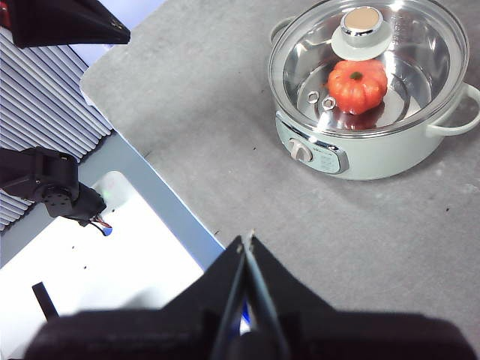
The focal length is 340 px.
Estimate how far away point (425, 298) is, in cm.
41.8
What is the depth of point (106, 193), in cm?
64.7
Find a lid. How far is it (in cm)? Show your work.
Location: (422, 46)
Endpoints: (269, 68), (465, 68)
Span in pixels = 465 - 269 = 196 px
True span ≈ 23.6 cm
Depth = focal length · true span / span in pixels = 340 · 23.6 / 196 = 40.9 cm
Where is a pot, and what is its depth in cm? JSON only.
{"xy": [376, 144], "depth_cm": 39.2}
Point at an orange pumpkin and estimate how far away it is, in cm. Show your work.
Location: (357, 82)
Endpoints: (329, 88), (386, 85)
Span in pixels = √((386 - 329)² + (88 - 85)²) = 57 px
True span ≈ 7.4 cm
Depth = focal length · true span / span in pixels = 340 · 7.4 / 57 = 44.1 cm
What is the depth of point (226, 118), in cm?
62.2
